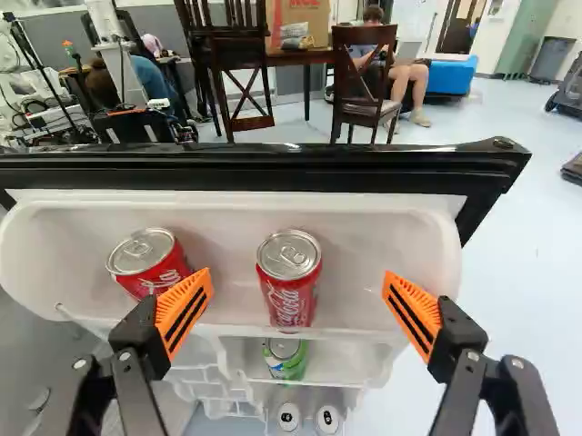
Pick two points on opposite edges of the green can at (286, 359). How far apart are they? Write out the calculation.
Real size ≈ 5.6 cm
Edge pixels: (265, 358), (306, 360)
Size in the image = √((306 − 265)² + (360 − 358)²) = 41 px
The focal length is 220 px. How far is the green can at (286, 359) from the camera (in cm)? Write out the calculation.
Depth = focal length × real size ÷ size in the image = 220 × 5.6 ÷ 41 = 30.0 cm
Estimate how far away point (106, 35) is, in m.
1.059
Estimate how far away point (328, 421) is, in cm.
51.2
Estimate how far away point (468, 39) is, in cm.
513.7
